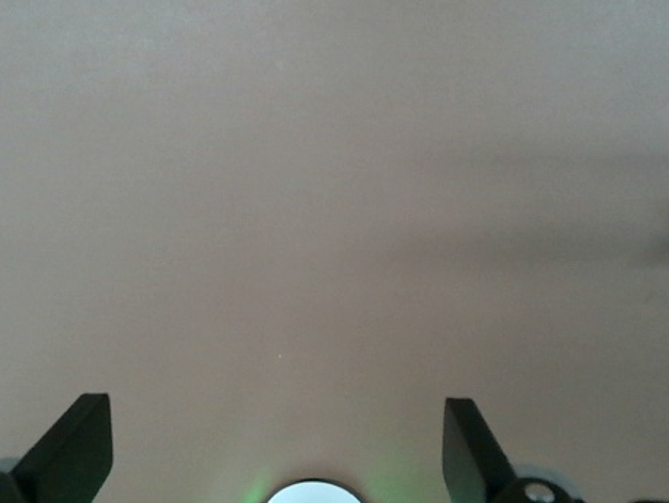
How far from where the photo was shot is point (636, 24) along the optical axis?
0.542 metres

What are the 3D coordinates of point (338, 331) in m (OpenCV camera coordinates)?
(0.004, 0.091, 0.654)

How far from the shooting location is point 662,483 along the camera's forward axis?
70.1cm

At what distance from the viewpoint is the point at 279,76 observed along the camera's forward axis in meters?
0.567

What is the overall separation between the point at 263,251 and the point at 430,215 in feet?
0.614

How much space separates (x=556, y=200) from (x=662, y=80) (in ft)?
0.500

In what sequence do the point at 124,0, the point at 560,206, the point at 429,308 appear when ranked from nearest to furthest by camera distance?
the point at 124,0, the point at 560,206, the point at 429,308

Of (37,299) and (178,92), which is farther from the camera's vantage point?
(37,299)

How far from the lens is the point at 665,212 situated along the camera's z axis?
0.598 m

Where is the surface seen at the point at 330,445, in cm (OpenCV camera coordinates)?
(-0.6, 23.6, 70.2)

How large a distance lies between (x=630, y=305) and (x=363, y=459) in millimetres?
357

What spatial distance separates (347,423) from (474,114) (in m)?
0.387

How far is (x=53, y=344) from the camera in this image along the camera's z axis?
67.2 centimetres

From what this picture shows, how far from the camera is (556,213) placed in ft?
1.977

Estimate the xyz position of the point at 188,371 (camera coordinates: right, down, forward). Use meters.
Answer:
(-0.175, 0.142, 0.677)

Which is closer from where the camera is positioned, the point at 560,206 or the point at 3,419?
the point at 560,206

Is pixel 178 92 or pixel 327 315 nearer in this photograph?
pixel 178 92

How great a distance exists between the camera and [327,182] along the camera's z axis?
60.0 centimetres

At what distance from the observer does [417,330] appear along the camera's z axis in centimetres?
65.0

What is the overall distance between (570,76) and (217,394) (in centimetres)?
52.6

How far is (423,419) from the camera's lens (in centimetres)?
68.5

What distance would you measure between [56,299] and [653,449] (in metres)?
0.725

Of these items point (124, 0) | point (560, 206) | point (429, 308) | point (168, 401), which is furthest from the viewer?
point (168, 401)
